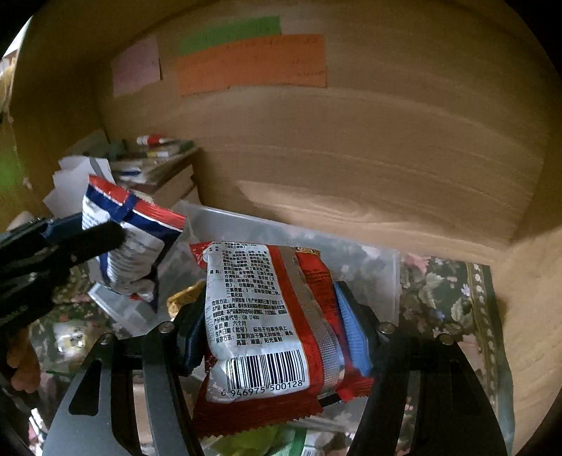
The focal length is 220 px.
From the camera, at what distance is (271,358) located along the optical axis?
0.072 metres

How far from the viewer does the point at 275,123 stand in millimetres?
234

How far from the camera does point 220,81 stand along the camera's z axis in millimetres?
215

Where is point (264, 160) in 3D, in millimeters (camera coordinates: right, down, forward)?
(-13, -94, 272)

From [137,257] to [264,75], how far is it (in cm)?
22.1

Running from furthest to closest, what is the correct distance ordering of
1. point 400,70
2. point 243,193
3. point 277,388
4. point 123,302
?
point 243,193 > point 123,302 > point 400,70 > point 277,388

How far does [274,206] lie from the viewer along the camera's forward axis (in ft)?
1.035

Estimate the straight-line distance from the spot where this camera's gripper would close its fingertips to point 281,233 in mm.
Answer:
94

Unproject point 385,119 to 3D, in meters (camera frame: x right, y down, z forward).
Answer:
(0.115, -0.119, 0.183)

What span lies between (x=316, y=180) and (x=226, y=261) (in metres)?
0.191

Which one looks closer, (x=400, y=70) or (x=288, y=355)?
(x=288, y=355)

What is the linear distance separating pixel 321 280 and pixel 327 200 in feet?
0.589

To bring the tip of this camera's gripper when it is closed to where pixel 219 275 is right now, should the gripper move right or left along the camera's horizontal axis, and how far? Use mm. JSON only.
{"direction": "left", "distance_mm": 27}

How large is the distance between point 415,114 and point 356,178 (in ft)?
0.348

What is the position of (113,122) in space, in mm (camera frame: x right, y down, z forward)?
(-332, -227, 310)

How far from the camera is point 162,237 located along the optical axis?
4.81 inches

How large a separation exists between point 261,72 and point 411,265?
0.299 m

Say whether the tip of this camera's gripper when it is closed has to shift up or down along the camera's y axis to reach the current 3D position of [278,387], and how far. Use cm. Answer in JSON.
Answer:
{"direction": "down", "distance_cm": 2.1}

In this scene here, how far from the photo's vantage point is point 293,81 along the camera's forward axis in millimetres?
193

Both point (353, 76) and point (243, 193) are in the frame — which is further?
point (243, 193)

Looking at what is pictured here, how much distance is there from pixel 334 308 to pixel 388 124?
7.70 inches

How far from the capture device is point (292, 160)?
259mm

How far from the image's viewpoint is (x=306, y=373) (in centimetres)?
7.1

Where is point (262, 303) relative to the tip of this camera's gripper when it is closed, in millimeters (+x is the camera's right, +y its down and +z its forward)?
(-6, -5, -37)

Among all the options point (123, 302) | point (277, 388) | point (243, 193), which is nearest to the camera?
point (277, 388)

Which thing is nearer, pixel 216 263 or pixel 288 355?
pixel 288 355

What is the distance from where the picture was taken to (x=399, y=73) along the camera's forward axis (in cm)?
14.4
